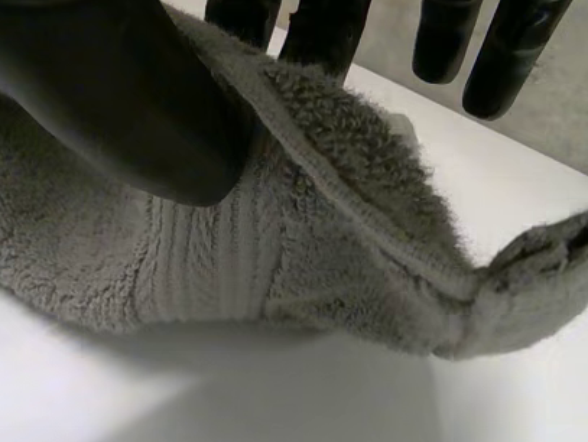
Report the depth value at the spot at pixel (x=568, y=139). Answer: Estimated at 60.5cm.
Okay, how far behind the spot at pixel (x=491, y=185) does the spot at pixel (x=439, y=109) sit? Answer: That's about 15.5cm.
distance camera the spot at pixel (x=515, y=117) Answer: About 63.1cm from the camera.
